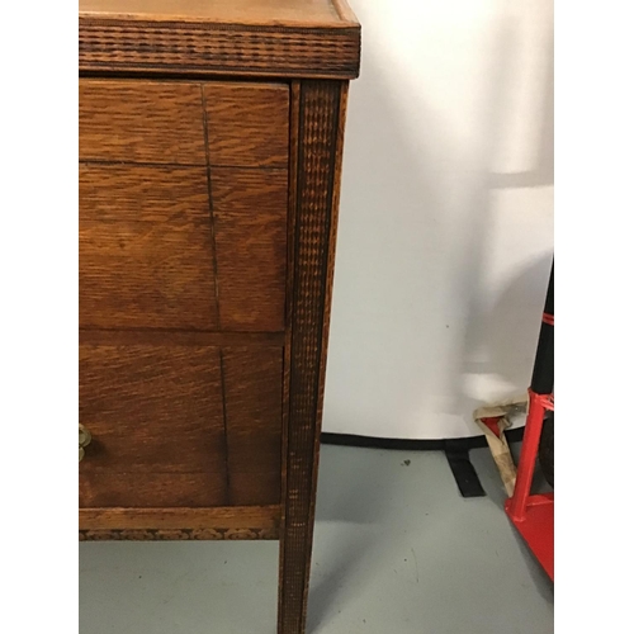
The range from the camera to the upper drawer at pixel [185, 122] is 97.1 centimeters.
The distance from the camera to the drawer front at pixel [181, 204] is 100.7 centimeters.
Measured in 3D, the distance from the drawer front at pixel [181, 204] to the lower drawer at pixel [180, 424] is 25.8 centimeters.
